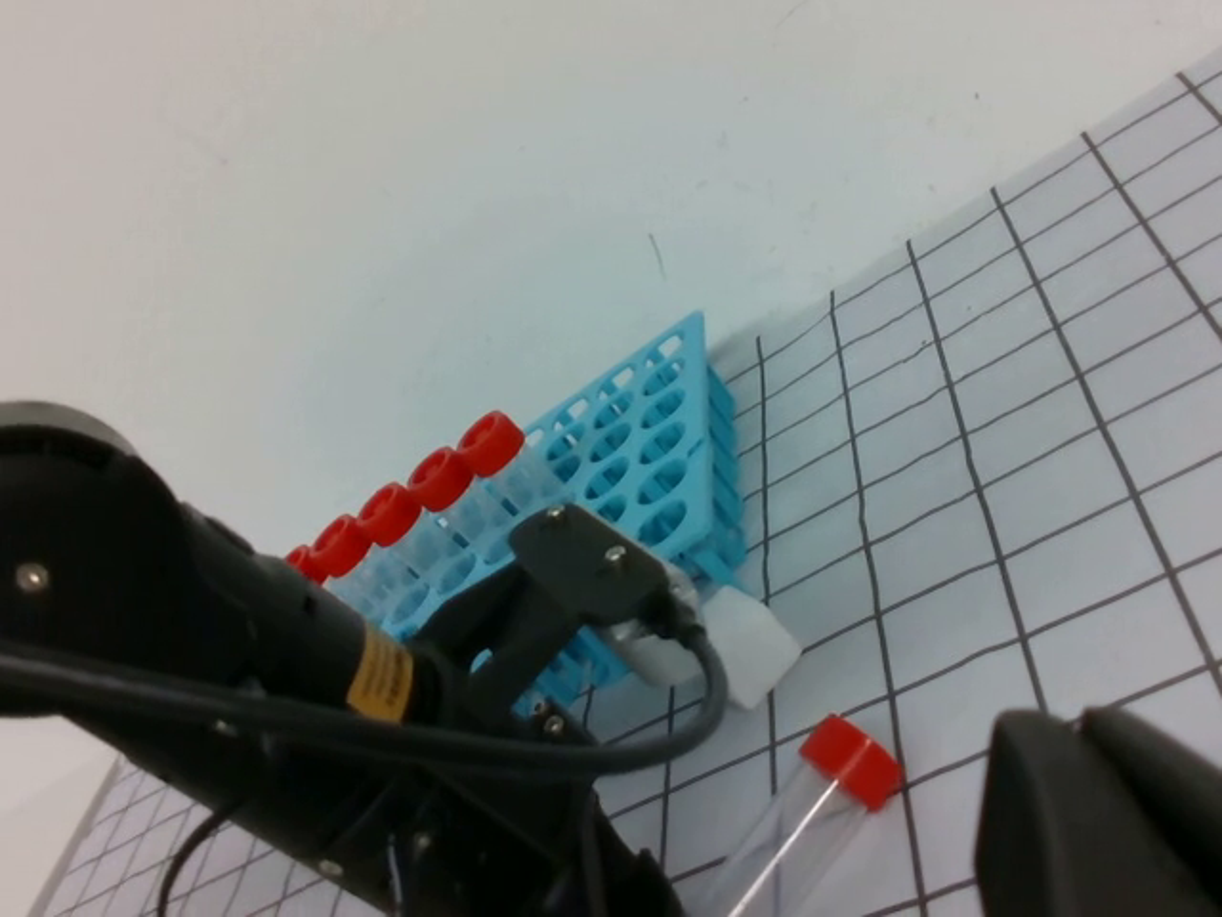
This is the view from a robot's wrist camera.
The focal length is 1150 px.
How long is the red cap at (842, 753) from one end to the other? In centimetres, please. Roughly is fine.
Answer:
3 cm
Tell me how far into the scene the red cap at (842, 753) sits, measured from the camera. In centimetres, please. Roughly is fine.
Answer:
34 cm
